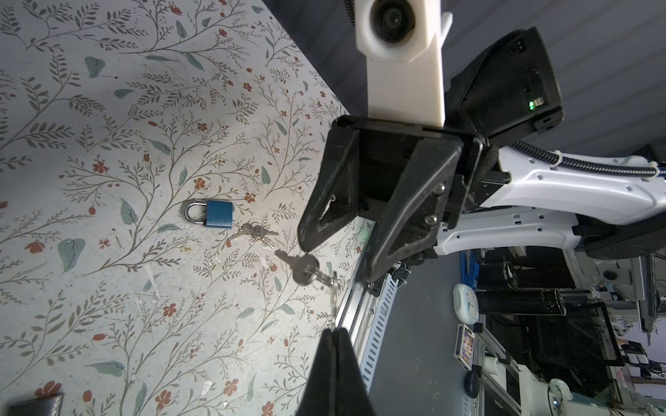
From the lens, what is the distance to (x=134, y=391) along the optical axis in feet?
0.821

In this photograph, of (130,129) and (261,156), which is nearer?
(130,129)

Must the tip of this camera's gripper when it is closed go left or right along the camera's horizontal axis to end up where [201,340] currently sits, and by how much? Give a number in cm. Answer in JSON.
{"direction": "left", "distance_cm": 16.8}

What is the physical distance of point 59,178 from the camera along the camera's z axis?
25.7cm

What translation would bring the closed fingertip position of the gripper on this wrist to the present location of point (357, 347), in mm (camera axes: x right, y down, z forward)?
(47, 195, 349)

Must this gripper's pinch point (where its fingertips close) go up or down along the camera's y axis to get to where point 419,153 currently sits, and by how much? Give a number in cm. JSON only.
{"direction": "up", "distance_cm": 7.9}

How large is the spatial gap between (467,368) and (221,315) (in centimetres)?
66.8

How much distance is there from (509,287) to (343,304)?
23.34 inches

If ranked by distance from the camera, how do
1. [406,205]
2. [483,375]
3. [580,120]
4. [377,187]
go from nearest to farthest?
[406,205], [377,187], [580,120], [483,375]

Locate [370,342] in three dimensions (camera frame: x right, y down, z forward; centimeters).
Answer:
(7.5, 24.9, 46.6)

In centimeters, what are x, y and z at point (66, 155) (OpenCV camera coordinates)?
(-30.3, -5.7, 26.5)

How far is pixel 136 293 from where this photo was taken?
0.890ft

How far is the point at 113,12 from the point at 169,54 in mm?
74

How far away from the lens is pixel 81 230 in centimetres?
25.7

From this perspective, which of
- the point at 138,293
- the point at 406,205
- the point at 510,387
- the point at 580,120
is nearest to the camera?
the point at 406,205

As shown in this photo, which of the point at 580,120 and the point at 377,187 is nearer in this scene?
the point at 377,187

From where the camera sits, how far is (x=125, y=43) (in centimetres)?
33.2

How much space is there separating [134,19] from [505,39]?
48.2 centimetres

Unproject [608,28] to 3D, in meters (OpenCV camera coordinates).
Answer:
(0.464, -0.284, 0.393)

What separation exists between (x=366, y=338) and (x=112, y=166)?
478mm

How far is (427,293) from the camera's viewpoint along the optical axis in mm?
632

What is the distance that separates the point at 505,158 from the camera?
0.253m

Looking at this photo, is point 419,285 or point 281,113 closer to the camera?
point 281,113

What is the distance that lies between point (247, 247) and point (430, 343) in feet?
1.658

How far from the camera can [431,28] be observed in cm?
10.6

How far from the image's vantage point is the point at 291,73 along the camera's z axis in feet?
1.732

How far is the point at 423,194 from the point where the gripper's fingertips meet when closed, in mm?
78
